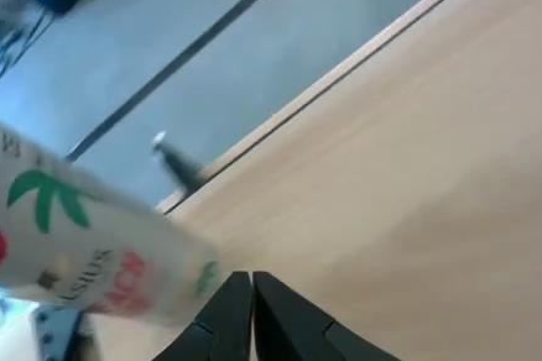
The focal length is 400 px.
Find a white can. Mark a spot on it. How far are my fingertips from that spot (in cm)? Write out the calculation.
Where the fingertips would meet: pixel (252, 291), depth ≈ 11.0 cm
White can: pixel (40, 236), depth ≈ 12.6 cm
Forward = object depth - fingertip depth = 12.6 - 11.0 = 1.6 cm
Right of the fingertips ≈ -6.6 cm
Down from the fingertips ≈ -1.4 cm
Total distance = √(forward² + right² + down²) = √(1.6² + (-6.6)² + (-1.4)²) = 6.9 cm
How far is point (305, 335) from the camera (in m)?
0.069
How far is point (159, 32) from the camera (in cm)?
182.5
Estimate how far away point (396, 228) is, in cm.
19.6
